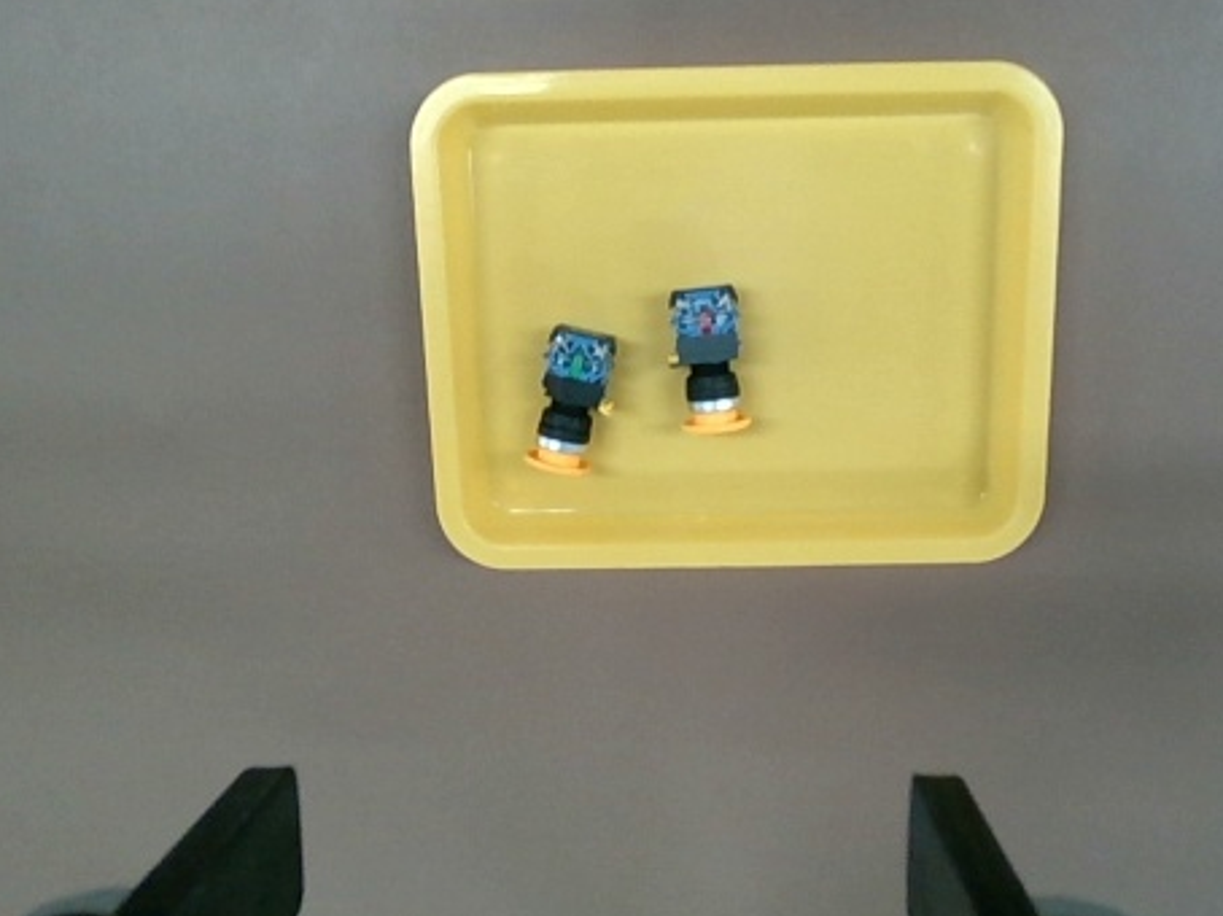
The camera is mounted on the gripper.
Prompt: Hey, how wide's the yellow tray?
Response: 13.1 inches

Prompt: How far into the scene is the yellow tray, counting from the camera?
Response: 22.2 inches

